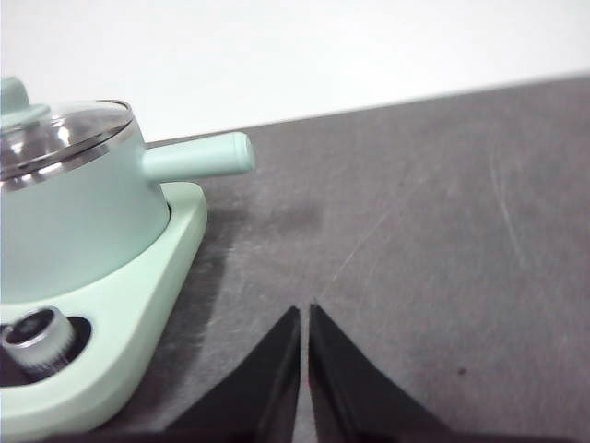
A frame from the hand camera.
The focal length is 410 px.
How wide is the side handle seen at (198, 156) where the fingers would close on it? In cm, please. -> Around 2.8 centimetres.
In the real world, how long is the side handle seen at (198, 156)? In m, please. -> Around 0.083 metres.
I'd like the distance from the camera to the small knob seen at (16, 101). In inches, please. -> Around 11.3 inches.
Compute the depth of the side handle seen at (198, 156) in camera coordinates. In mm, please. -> Around 304 millimetres.
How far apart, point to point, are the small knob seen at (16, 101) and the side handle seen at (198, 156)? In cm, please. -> Around 12.8 centimetres.
